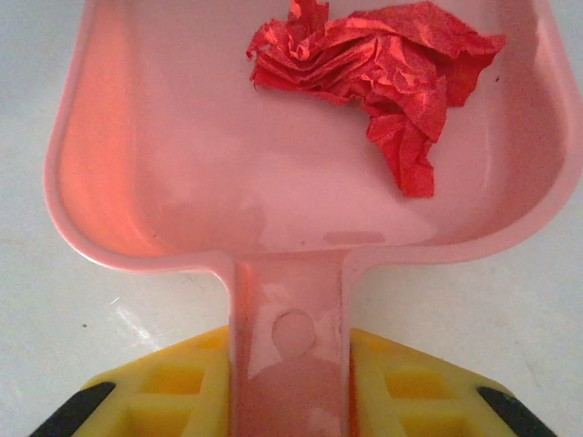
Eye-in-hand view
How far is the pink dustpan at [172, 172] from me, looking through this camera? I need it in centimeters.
around 12.4 cm
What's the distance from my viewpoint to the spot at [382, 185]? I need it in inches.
around 4.6 in
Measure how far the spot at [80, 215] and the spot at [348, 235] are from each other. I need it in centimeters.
around 7.7 cm
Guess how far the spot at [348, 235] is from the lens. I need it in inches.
around 4.5 in
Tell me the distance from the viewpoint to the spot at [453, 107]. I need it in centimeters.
around 11.7 cm
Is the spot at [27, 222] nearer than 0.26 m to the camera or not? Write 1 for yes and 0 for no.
1
